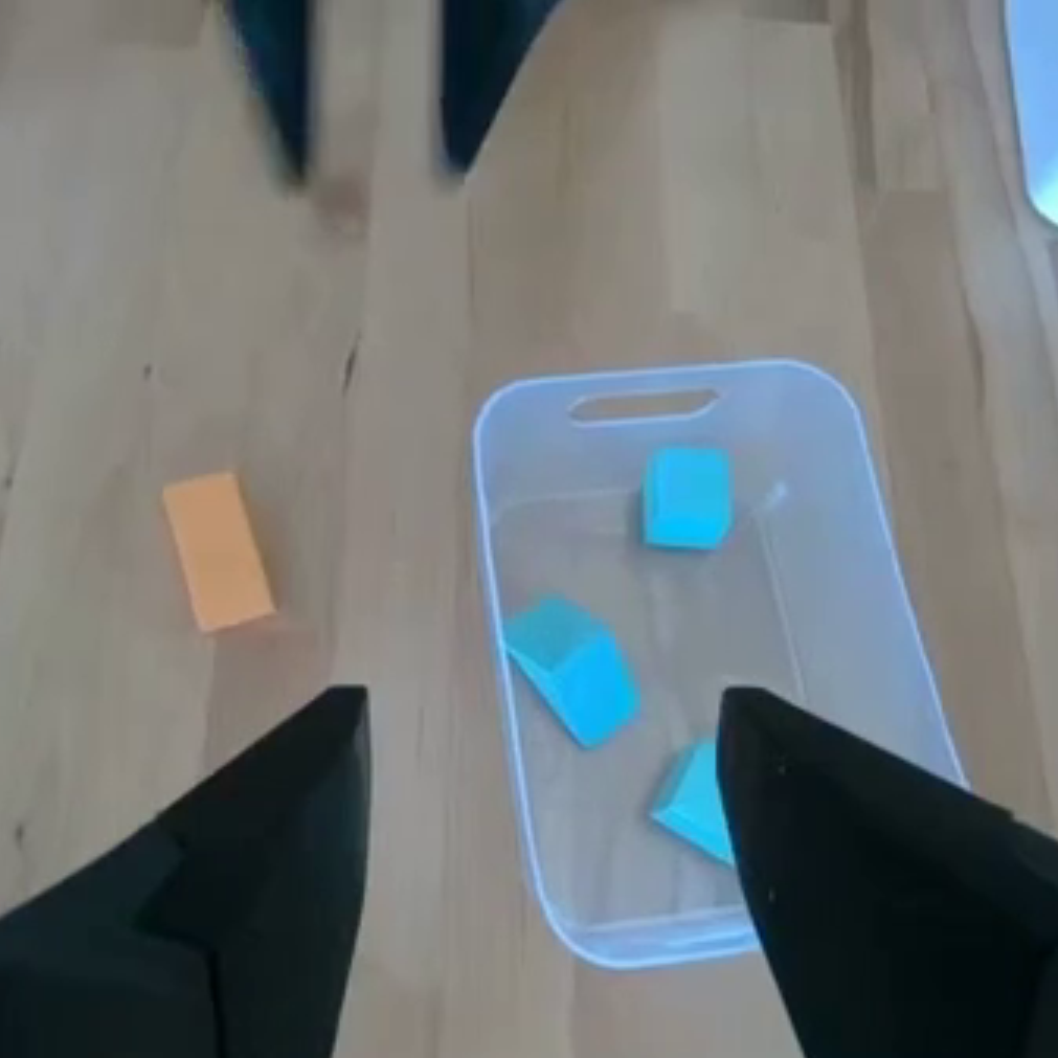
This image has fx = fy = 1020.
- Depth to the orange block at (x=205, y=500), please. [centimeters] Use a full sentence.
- The orange block at (x=205, y=500) sits 41.7 cm from the camera.
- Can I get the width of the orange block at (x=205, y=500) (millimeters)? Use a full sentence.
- Side to side, the width of the orange block at (x=205, y=500) is about 30 mm.
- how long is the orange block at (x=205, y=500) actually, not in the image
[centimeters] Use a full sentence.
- The object referred to as the orange block at (x=205, y=500) is roughly 6.2 cm long.
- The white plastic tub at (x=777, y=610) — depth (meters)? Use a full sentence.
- Relative to the camera, the white plastic tub at (x=777, y=610) sits at a depth of 0.425 m.
